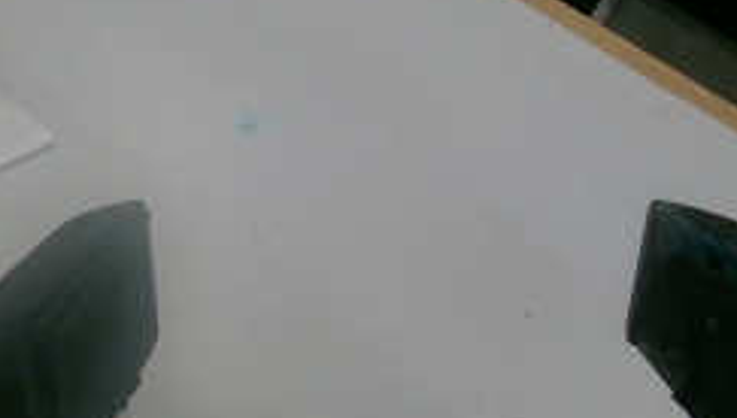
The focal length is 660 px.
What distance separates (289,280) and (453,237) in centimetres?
7.4

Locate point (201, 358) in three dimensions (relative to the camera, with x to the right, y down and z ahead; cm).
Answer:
(-4.7, 4.2, 18.3)

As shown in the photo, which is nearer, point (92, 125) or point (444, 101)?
point (92, 125)

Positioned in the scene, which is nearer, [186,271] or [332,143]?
[186,271]

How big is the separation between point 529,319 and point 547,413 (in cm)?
3.7

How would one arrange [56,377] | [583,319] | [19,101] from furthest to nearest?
1. [583,319]
2. [19,101]
3. [56,377]

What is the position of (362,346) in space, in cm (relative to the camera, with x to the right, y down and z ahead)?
(-0.2, 4.3, 20.6)

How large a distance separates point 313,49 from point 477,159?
95 mm

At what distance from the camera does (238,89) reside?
277mm

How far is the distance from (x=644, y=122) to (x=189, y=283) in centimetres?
29.2

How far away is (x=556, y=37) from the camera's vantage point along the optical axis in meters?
0.432

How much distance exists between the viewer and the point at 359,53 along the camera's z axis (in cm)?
33.3

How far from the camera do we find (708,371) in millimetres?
85

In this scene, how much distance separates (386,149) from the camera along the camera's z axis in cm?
28.3

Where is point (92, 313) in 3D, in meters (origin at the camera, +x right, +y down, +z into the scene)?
(-0.031, 0.012, 0.073)

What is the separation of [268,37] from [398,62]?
6.8 centimetres

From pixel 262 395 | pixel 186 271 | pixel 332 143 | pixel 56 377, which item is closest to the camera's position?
pixel 56 377

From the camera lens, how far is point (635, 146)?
36.1 cm

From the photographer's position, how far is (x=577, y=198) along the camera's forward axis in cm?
30.9

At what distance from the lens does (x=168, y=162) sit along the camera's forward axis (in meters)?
0.233

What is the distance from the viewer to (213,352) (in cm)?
18.6

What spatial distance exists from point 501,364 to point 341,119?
12.6 cm

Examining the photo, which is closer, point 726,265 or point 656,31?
point 726,265
